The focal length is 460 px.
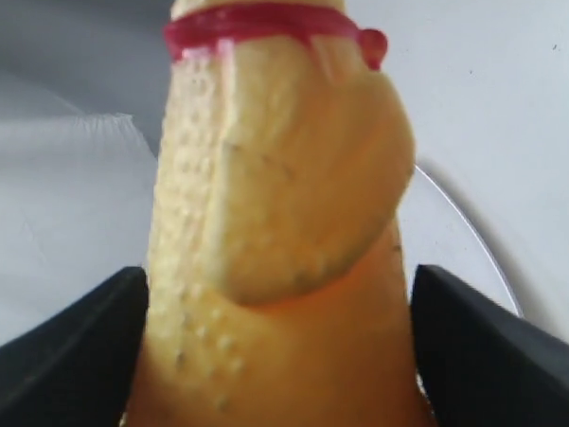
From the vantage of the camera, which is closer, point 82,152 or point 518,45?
point 518,45

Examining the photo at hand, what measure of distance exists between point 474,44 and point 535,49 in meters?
0.054

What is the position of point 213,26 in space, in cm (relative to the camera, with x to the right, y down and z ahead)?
(-1.6, -4.1, 10.1)

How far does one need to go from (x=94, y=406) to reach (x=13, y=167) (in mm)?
738

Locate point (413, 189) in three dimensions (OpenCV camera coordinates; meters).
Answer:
(0.117, -0.022, 0.424)

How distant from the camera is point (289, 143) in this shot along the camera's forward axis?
95mm

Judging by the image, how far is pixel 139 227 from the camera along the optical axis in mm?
782

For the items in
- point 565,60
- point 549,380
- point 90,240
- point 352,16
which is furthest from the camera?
point 90,240

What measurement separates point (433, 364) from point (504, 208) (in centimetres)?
26.3

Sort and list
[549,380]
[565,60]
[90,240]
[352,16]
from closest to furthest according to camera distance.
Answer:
1. [549,380]
2. [565,60]
3. [352,16]
4. [90,240]

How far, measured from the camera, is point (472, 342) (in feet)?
0.296

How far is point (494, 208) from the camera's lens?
346 millimetres

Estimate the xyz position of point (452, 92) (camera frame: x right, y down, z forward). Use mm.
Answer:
(135, -98, 377)

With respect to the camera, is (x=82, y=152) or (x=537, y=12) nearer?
(x=537, y=12)

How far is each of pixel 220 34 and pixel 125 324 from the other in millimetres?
67

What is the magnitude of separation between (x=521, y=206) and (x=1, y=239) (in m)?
0.695

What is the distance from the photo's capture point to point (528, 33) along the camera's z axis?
31.1 cm

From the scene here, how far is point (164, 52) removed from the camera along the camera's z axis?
2.770 ft

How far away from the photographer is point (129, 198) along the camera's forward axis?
781 millimetres

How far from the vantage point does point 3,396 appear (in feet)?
0.201

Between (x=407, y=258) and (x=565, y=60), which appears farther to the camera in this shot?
(x=407, y=258)

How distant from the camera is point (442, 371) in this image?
0.342 feet

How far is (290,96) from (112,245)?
0.723 meters
